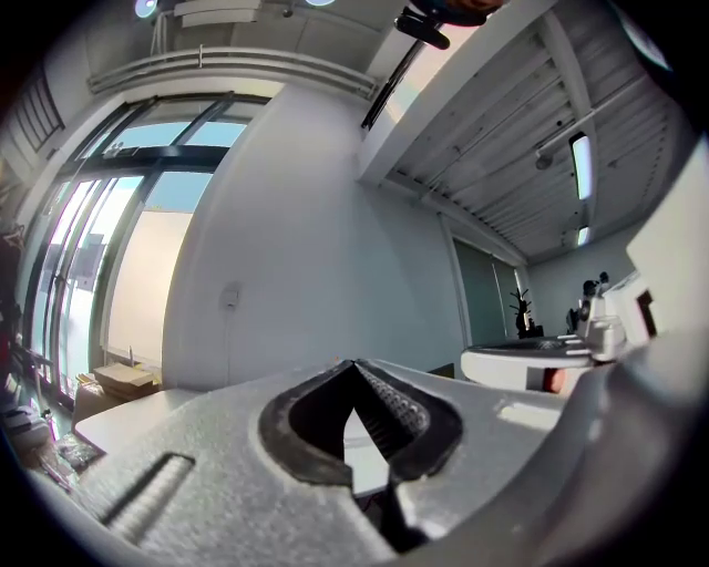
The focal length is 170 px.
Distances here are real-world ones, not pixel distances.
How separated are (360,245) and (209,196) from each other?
3.635 ft

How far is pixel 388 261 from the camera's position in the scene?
1.289m

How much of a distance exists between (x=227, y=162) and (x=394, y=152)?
51.87 inches

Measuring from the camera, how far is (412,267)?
1389 millimetres

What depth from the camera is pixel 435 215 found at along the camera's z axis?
6.028ft

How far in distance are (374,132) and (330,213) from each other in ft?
2.991

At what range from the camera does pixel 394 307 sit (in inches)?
47.16

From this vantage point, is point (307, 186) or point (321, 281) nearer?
point (321, 281)

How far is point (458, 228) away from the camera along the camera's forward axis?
211.0 centimetres

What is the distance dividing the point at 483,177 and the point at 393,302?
189.1 cm

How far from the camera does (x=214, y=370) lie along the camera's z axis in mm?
639

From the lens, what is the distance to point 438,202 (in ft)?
5.692

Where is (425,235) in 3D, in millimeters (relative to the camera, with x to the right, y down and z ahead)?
(729, -478, 1613)

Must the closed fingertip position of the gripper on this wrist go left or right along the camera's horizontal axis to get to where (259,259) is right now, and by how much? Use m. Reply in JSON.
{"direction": "left", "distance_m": 0.565}

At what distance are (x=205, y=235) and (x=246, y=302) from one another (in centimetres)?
49.5

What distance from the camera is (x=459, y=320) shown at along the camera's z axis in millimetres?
1496

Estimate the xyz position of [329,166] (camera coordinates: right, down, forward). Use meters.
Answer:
(-0.232, -1.041, 1.327)

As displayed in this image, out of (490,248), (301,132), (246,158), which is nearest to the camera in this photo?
(246,158)

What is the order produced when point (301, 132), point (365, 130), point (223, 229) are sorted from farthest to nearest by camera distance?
1. point (365, 130)
2. point (301, 132)
3. point (223, 229)

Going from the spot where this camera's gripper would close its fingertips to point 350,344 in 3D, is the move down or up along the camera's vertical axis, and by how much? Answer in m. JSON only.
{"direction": "down", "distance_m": 0.336}

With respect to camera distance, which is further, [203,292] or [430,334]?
[430,334]

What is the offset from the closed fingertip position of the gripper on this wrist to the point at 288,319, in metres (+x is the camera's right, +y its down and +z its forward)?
(-0.378, 0.158, 0.770)

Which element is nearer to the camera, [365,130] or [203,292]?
[203,292]

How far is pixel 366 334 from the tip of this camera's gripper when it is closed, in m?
0.980

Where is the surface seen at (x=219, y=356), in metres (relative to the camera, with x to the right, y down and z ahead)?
(-0.690, 0.381, 0.673)

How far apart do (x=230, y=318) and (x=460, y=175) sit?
2458 mm

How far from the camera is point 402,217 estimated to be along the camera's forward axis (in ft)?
5.005
